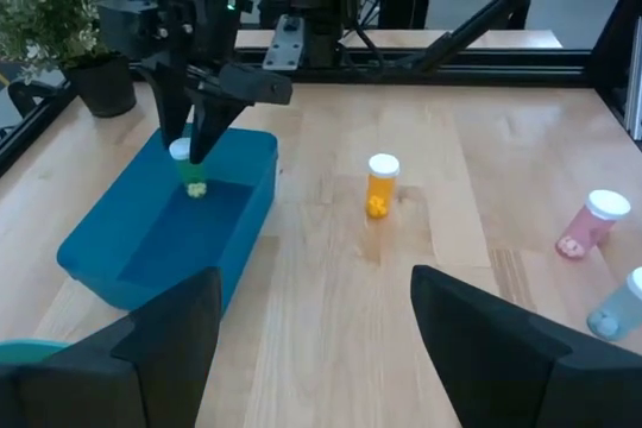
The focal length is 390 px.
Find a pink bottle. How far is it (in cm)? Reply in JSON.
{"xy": [606, 207], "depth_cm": 28.6}
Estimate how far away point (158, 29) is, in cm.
26.7
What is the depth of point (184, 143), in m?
0.368
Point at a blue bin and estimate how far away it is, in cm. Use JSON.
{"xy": [152, 235], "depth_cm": 37.5}
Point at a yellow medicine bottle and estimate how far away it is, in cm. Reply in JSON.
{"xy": [382, 164], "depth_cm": 33.4}
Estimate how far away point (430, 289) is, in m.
0.094
